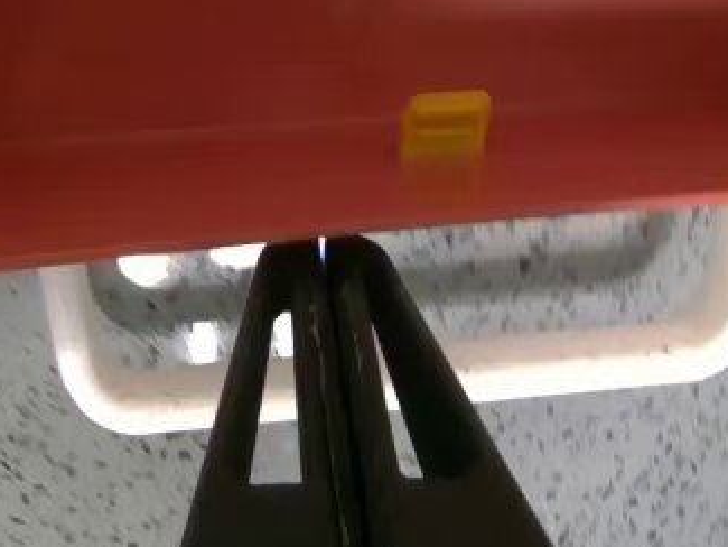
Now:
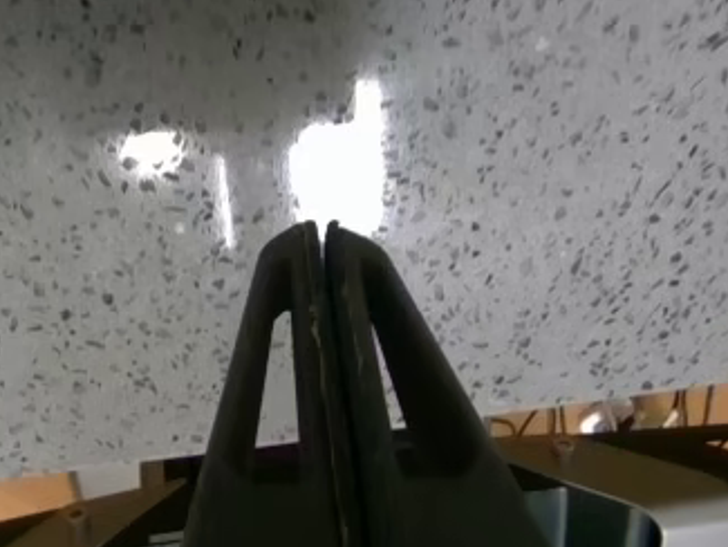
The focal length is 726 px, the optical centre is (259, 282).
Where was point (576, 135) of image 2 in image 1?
[568, 432]
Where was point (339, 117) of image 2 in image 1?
hidden
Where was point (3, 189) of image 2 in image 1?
[51, 450]
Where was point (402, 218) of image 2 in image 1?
hidden
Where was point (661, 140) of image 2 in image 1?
[641, 439]
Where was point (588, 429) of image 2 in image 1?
out of view
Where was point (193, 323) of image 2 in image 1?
out of view
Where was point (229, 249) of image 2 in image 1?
hidden
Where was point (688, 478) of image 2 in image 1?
out of view
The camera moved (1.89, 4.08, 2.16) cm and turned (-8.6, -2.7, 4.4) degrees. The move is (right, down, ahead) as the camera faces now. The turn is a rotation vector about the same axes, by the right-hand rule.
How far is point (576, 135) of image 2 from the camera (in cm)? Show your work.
Match in image 1: (568, 432)
Lens distortion: small
With the camera's turn undone = (568, 432) rotated by (8.6, 2.7, -4.4) degrees = (610, 298)
Shift in y = 298 − 135 = 163 px
Pixels from centre = 298 − 282 = 16 px
Depth = (focal length × move down − pixels from centre × move ahead) / shift = (726 × 4.08 − 16 × 2.16) / 163 = (2962.08 − 34.56) / 163 = 2927.52 / 163 = 18.0 cm
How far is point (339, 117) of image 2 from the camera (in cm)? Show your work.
Match in image 1: hidden, so can't triangulate
Estimated depth ≈ 17.1 cm
